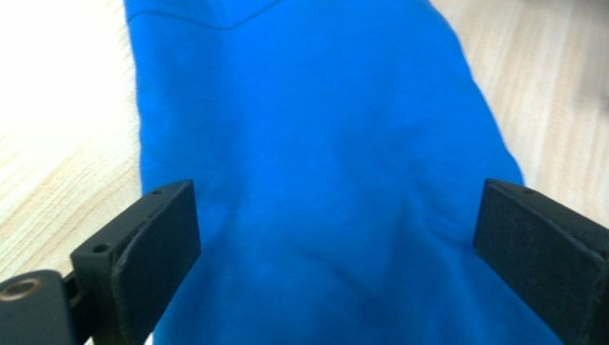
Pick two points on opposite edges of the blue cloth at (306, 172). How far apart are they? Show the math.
Actual size ≈ 13.6 cm
Edge pixels: (141, 172), (519, 172)
Apparent size = 519 - 141 = 378 px
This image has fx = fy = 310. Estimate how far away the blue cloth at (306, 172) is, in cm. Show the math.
Depth = focal length × actual size / apparent size = 310 × 13.6 / 378 = 11.2 cm
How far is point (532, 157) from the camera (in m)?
0.14
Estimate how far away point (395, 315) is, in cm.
9.3
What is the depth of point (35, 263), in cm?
11.3
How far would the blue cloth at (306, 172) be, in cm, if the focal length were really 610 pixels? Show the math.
Depth = focal length × actual size / apparent size = 610 × 13.6 / 378 = 21.9 cm
